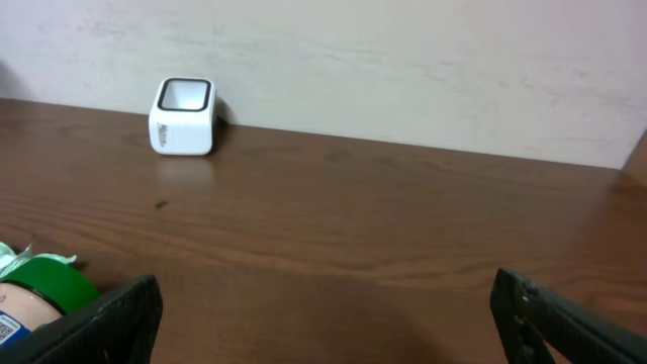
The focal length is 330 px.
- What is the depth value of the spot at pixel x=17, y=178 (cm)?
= 40.3
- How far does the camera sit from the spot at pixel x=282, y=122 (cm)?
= 59.0
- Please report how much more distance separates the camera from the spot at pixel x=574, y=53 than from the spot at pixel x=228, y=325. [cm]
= 23.0
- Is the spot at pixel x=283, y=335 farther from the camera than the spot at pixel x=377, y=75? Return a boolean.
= false
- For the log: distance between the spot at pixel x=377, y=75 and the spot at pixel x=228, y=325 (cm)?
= 43.0
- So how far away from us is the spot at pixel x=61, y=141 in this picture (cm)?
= 49.3
